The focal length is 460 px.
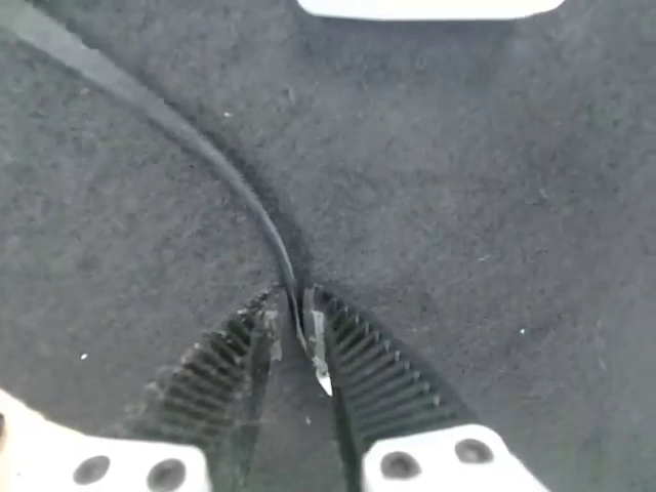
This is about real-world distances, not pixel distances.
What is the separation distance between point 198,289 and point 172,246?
0.01m

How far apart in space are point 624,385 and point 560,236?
2.53 inches

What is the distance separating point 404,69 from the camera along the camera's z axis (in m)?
0.11

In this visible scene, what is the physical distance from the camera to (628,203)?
0.432ft

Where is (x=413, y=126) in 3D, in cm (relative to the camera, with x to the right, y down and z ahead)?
(2.2, -2.7, 11.3)

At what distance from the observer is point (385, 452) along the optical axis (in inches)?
2.96

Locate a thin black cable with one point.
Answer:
(219,169)

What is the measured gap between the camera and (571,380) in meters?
0.15

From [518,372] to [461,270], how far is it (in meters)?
0.04

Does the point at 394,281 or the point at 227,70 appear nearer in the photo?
the point at 227,70

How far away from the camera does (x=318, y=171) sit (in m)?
0.11

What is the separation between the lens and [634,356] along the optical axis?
0.15m

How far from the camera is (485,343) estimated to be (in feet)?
0.45

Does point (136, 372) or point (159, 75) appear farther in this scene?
point (136, 372)

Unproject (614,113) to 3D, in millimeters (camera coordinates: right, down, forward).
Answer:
(76, -33, 122)

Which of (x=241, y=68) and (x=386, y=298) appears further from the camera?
(x=386, y=298)

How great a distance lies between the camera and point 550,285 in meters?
0.14

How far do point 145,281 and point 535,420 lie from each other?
12.8 cm
